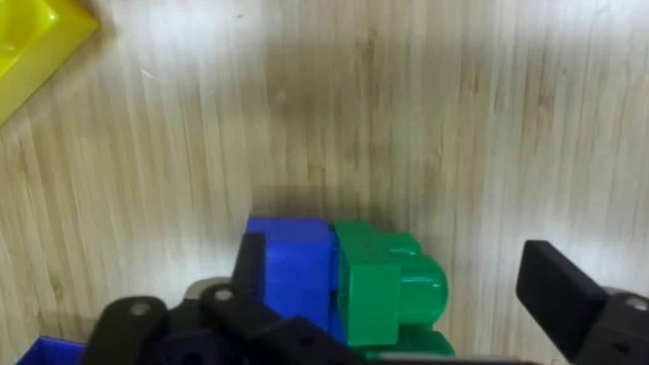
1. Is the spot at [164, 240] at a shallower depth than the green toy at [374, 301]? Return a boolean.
false
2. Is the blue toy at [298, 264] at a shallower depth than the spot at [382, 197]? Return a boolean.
true
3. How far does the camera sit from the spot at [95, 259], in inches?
approx. 8.8 inches
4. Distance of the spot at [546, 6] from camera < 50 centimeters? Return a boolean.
true
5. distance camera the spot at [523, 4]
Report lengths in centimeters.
approx. 20.3 centimeters
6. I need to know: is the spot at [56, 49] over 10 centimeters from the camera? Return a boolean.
true
